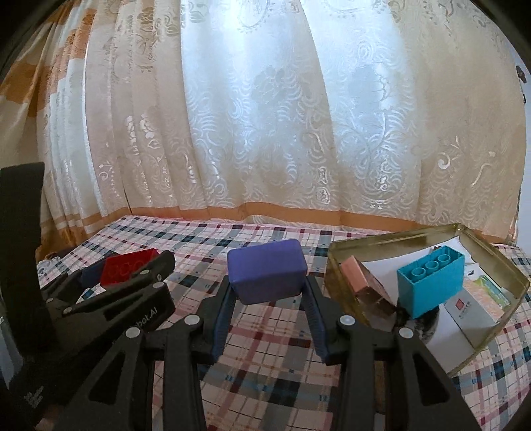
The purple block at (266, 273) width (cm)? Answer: 3.9
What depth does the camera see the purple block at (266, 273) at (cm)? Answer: 9.7
